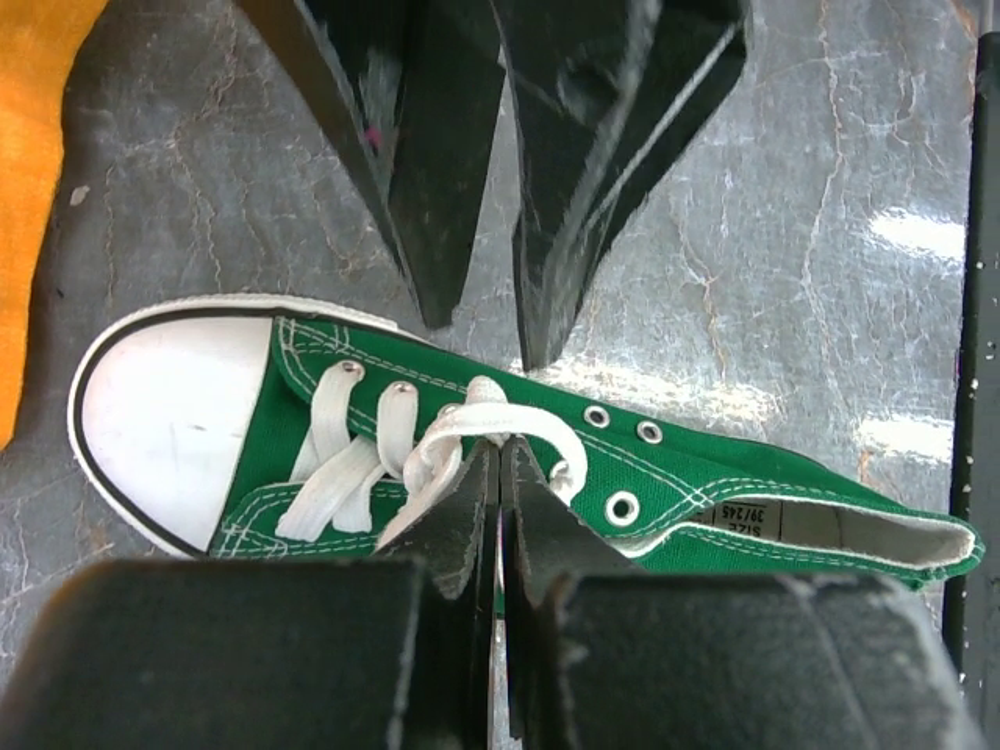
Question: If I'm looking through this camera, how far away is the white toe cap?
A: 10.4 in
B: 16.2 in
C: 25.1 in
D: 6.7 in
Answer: D

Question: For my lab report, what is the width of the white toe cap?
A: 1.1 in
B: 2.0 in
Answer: B

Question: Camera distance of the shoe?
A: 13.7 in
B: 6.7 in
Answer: B

